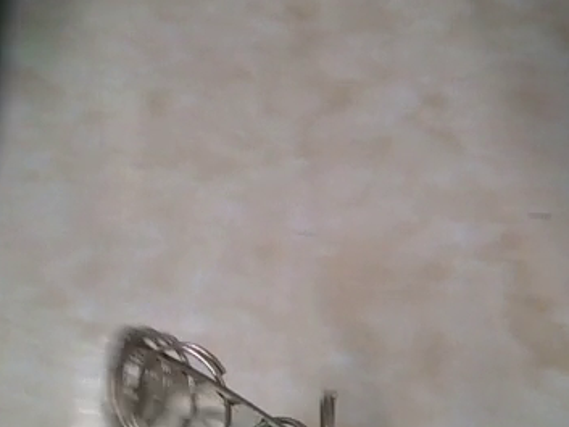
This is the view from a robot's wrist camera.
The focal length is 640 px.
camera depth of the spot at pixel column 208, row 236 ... 335 millimeters
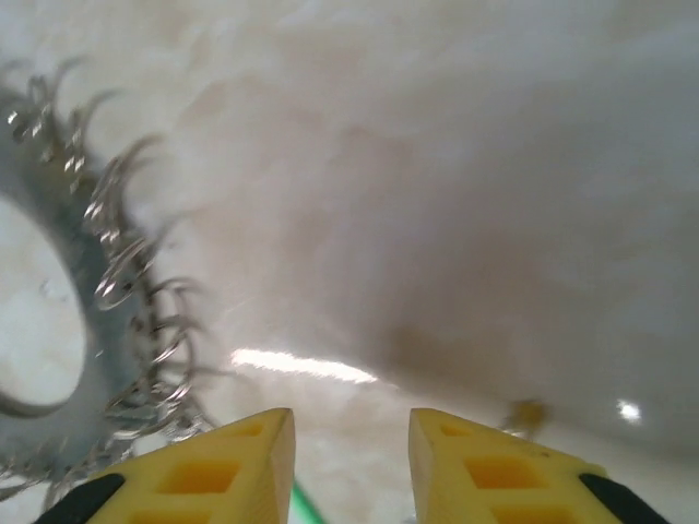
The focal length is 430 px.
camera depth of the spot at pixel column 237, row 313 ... 122 millimeters
